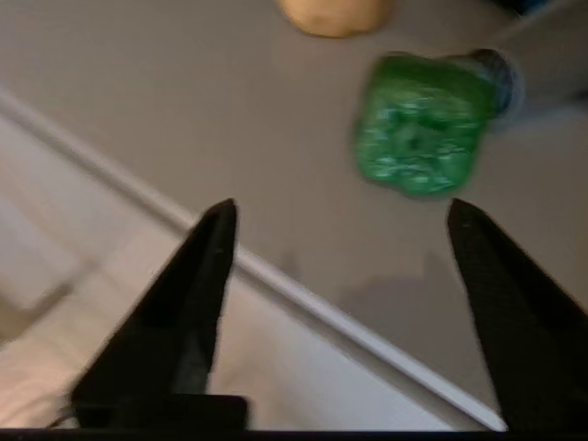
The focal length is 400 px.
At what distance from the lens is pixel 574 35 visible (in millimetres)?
250

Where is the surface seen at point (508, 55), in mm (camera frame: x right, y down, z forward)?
(140, -108, 250)

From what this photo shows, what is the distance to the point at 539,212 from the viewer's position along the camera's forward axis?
0.23 metres

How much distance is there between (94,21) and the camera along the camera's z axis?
1.142 ft

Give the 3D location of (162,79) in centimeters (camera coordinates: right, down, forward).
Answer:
(-9.8, -10.5, 29.9)

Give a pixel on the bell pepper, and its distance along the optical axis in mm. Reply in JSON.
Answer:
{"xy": [420, 125], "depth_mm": 213}

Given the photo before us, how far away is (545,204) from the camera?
228 mm

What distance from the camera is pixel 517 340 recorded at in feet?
0.25

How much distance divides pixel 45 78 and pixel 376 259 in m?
0.28

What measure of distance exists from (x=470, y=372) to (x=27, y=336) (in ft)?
4.45

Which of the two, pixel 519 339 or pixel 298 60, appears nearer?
pixel 519 339

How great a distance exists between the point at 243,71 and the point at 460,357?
247mm

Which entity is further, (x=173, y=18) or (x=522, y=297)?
(x=173, y=18)

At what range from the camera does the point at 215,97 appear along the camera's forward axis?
287mm

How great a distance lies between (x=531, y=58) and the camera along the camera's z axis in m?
0.25

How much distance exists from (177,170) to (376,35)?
0.680 ft

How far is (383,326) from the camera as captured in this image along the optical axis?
186mm
